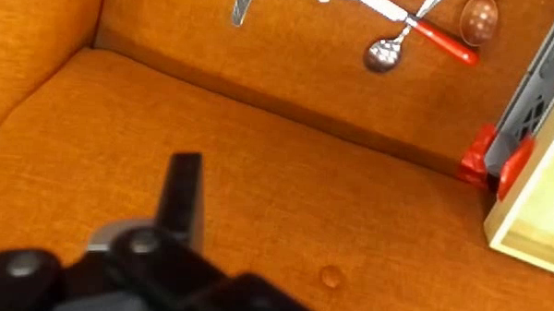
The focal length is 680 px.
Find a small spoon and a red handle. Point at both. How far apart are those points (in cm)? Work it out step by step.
Small spoon: pixel (480, 11), depth: about 81.1 cm
Red handle: pixel (423, 27), depth: about 83.2 cm
Gap in the image plane: about 6.6 cm
Depth gap = 83.2 - 81.1 = 2.1 cm
Straight-line distance = sqrt(gap in the image plane^2 + depth gap^2) = sqrt(6.6^2 + 2.1^2) = 6.9 cm
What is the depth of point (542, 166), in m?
0.717
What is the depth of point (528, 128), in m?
0.813
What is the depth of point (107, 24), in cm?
91.6
